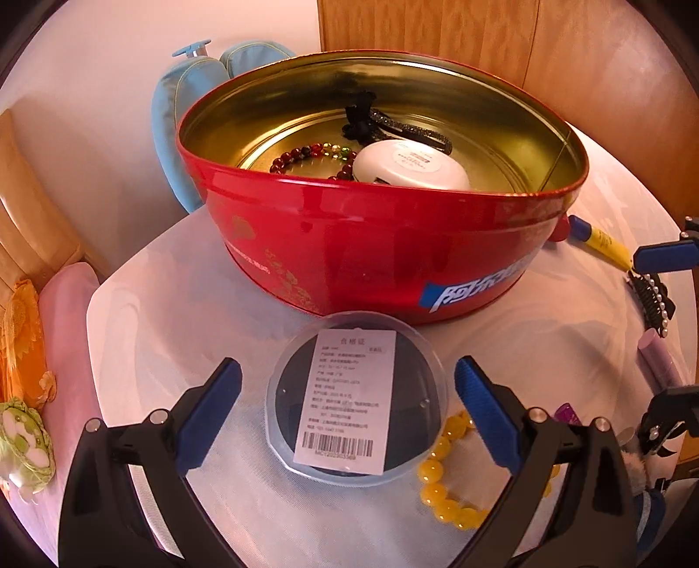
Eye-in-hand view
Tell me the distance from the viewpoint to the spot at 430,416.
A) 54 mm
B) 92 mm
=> B) 92 mm
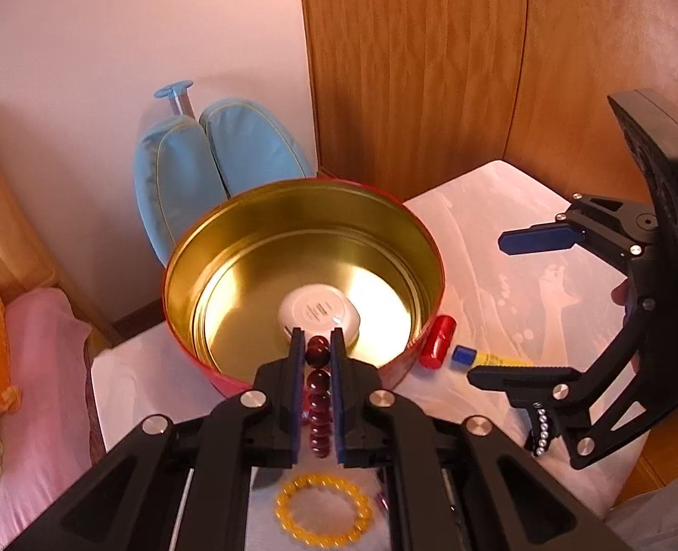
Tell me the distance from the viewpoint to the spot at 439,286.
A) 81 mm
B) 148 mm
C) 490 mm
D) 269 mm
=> D) 269 mm
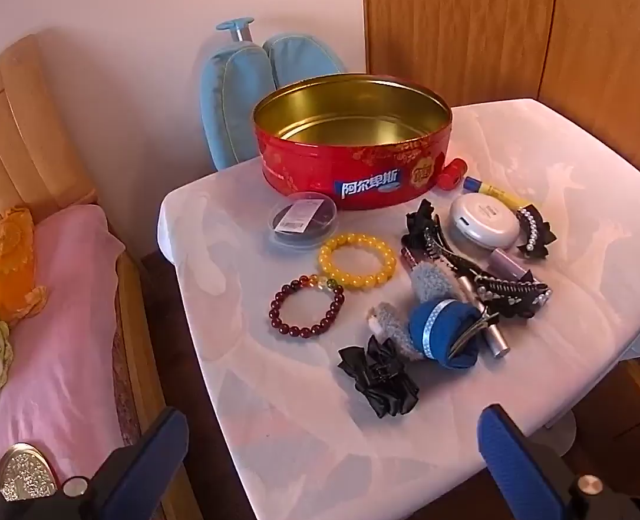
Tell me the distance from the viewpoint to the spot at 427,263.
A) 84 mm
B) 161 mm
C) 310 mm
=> C) 310 mm
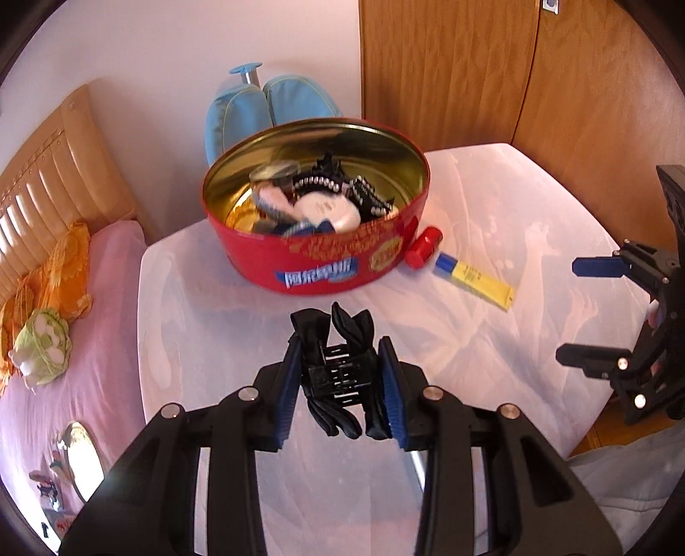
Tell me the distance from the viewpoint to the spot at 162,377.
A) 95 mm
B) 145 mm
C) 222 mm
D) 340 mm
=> C) 222 mm
